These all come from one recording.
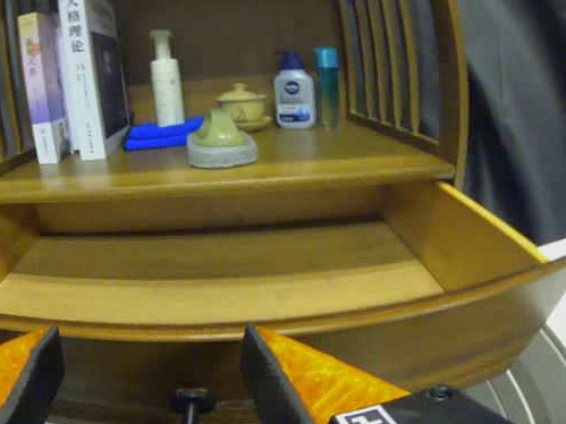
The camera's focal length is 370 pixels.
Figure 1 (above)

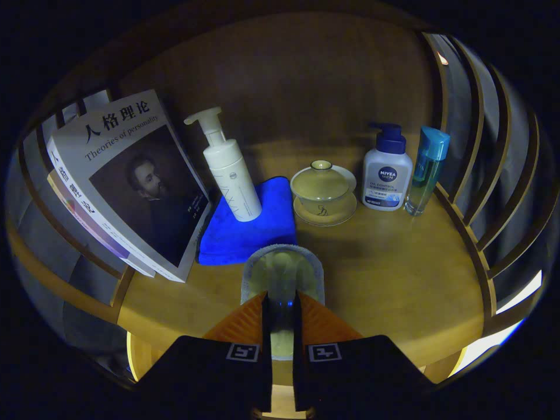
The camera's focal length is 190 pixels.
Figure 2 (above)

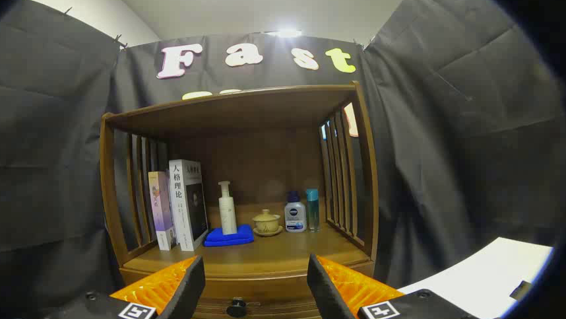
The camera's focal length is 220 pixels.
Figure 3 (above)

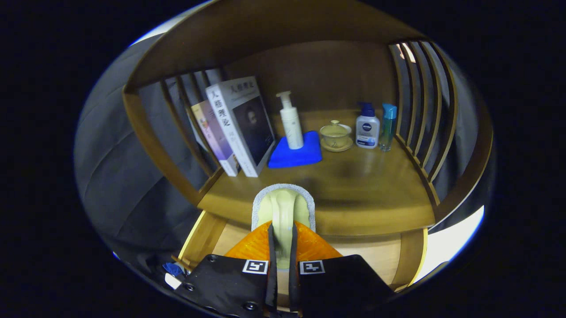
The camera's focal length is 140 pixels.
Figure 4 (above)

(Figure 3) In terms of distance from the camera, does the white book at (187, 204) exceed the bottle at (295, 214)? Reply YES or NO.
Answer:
NO.
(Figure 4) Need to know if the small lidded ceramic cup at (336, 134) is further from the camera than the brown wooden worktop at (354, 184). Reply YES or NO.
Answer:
YES.
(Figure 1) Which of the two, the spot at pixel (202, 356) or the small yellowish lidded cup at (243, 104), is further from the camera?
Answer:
Comparing how far the spot at pixel (202, 356) and the small yellowish lidded cup at (243, 104) are from the camera, the farther is the small yellowish lidded cup at (243, 104).
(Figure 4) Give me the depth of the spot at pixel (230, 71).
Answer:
The camera's distance to the spot at pixel (230, 71) comes out to 36.1 cm.
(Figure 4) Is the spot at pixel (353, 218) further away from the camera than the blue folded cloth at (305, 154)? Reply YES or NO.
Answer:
NO.
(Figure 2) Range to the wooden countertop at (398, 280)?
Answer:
The wooden countertop at (398, 280) sits 16.3 cm from the camera.
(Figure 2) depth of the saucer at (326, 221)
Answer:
Looking through the camera, the saucer at (326, 221) is about 23.1 cm away.
